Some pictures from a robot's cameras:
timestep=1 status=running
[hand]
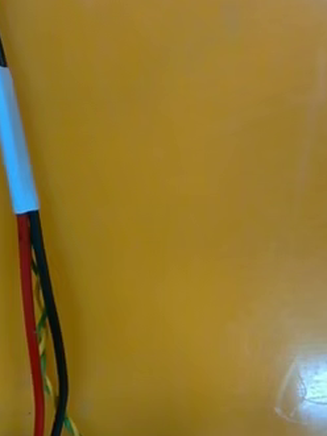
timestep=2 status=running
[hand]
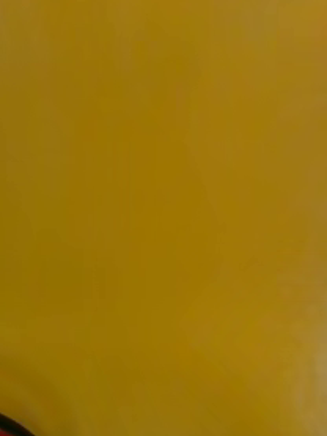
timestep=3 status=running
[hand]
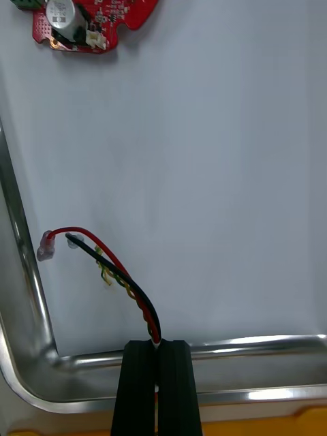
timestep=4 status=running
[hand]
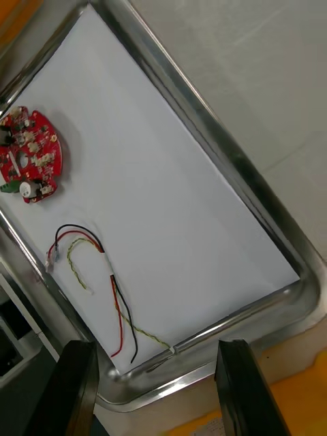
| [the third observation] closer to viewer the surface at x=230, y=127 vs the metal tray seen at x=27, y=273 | the surface at x=230, y=127 |
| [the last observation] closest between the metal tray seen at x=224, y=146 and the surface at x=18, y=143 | the metal tray seen at x=224, y=146 |
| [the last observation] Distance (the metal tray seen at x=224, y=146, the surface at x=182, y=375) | 0.201 m |
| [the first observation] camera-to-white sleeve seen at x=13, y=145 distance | 0.086 m |
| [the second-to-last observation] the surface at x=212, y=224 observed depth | 0.176 m |
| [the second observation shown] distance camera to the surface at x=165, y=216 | 0.086 m |
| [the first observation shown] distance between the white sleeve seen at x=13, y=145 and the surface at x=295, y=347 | 0.069 m |
